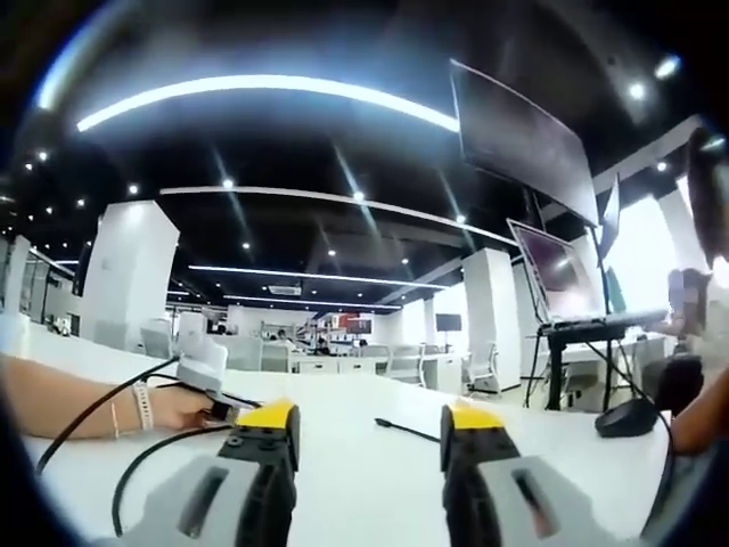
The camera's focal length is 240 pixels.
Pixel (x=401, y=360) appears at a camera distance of 2.6m.
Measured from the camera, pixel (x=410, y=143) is 2.3m away.
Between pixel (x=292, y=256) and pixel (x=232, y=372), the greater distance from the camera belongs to pixel (x=292, y=256).
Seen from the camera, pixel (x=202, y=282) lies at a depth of 5.4m.
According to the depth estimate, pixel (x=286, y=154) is 2.4m from the camera.
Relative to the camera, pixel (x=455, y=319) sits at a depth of 4.5m.
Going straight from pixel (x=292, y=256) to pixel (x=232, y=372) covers 4.2m.
